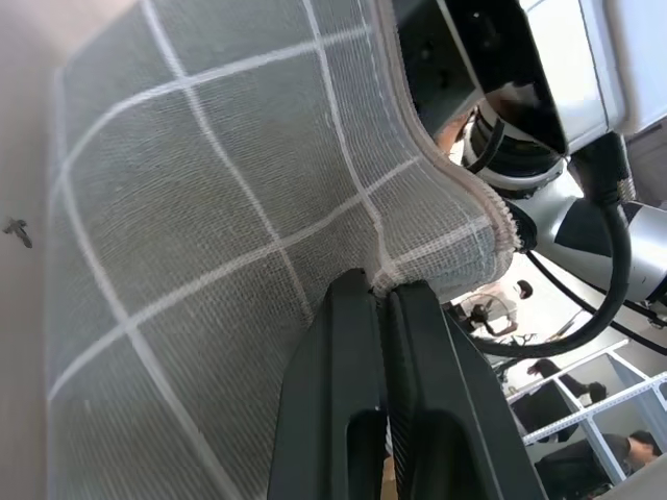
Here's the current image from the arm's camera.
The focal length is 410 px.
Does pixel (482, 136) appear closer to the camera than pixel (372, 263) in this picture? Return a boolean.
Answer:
False
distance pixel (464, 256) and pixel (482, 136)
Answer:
They're about 17.7 centimeters apart.
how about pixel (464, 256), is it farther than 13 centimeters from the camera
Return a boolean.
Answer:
False
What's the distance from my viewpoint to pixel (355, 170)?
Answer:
About 10.9 centimeters.
